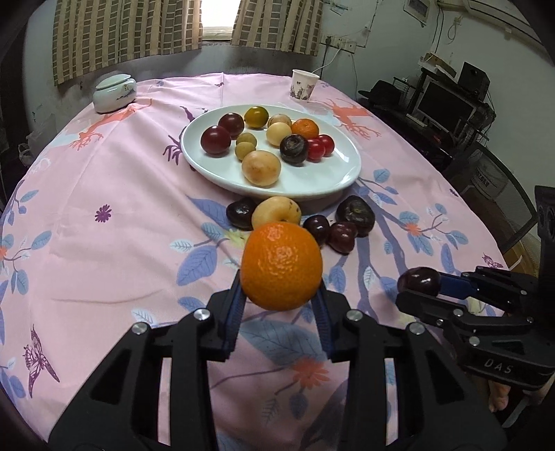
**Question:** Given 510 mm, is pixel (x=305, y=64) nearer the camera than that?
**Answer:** No.

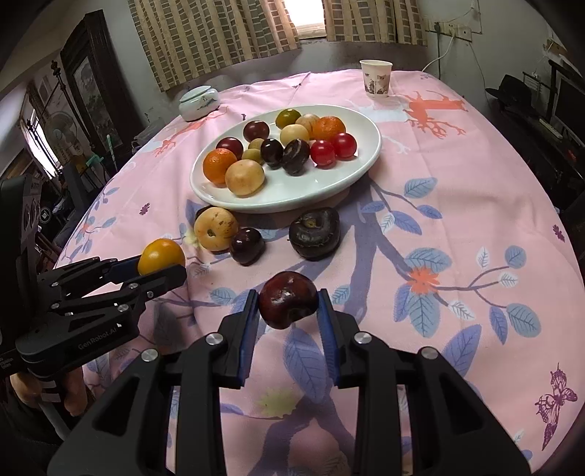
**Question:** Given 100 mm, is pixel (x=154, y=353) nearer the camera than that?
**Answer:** Yes.

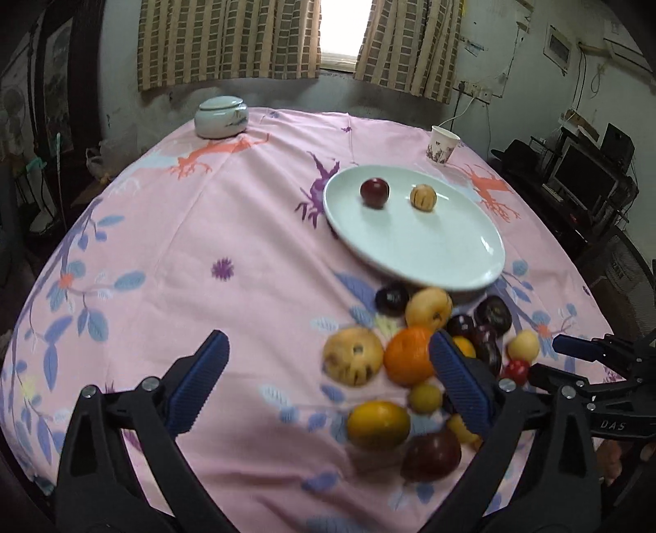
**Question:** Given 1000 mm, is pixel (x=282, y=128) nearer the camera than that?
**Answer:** Yes.

